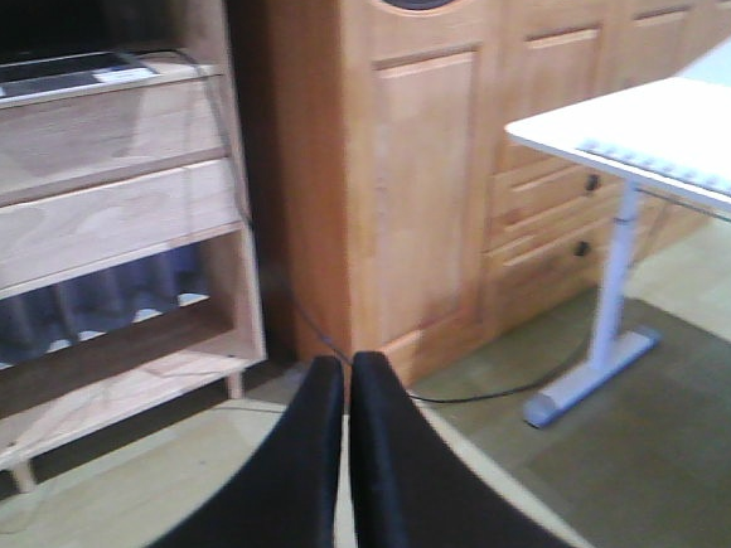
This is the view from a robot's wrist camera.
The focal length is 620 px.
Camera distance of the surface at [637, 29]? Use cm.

roughly 148.0 cm

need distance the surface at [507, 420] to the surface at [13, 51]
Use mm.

roughly 1205 mm

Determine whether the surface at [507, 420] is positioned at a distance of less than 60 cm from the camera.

nope

